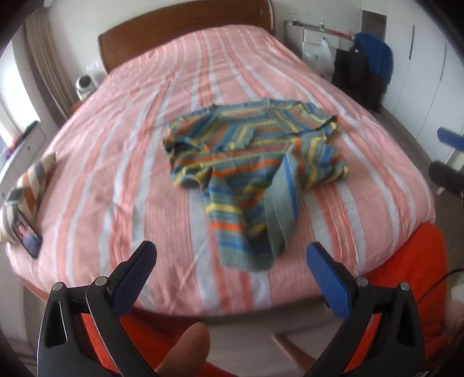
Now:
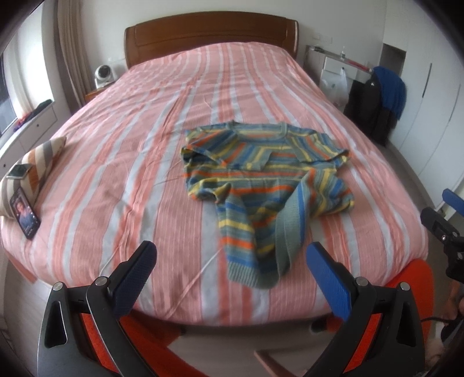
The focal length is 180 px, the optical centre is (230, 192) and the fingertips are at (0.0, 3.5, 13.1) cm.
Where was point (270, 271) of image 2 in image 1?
[265, 251]
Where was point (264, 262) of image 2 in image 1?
[257, 242]
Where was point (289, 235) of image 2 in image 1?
[280, 212]
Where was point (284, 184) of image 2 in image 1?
[269, 159]
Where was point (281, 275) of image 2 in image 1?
[277, 255]
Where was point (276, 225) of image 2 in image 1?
[265, 203]
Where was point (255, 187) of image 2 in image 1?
[239, 166]
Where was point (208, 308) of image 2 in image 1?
[207, 298]
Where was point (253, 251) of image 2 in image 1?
[243, 233]
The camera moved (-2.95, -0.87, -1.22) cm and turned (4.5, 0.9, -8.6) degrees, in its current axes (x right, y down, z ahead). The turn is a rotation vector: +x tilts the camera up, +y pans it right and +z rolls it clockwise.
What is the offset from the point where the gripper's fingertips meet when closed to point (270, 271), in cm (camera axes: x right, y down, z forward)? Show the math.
Match in image 1: (265, 251)
Lens distortion: too large to triangulate
Depth ≈ 24.7 cm
Right of the camera ≈ 6.1 cm
Down from the camera ≈ 11.8 cm
From the fingertips = (right, down, depth) - fingertips = (6.1, 11.8, 24.7) - (0.0, 3.5, 13.1) = (6.1, 8.3, 11.6) cm
Between the fingers? no
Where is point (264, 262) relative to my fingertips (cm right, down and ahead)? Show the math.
Match in image 1: (257, 242)
Lens distortion: too large to triangulate
Depth ≈ 25.2 cm
Right of the camera ≈ 5.1 cm
Down from the camera ≈ 10.4 cm
From the fingertips = (right, down, depth) - fingertips = (5.1, 10.4, 25.2) - (0.0, 3.5, 13.1) = (5.1, 6.9, 12.1) cm
Between the fingers? no
